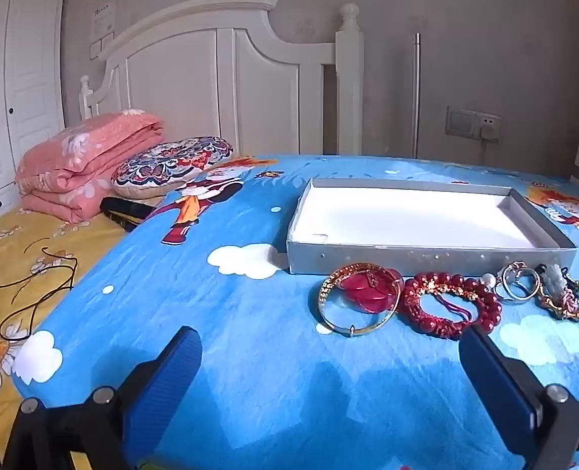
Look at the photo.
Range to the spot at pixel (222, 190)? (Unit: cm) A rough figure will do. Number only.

49

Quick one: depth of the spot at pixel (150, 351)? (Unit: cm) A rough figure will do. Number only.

21

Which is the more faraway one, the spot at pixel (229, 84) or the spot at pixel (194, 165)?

spot at pixel (229, 84)

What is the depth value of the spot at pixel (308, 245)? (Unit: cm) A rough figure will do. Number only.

26

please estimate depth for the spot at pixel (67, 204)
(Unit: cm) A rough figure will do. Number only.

89

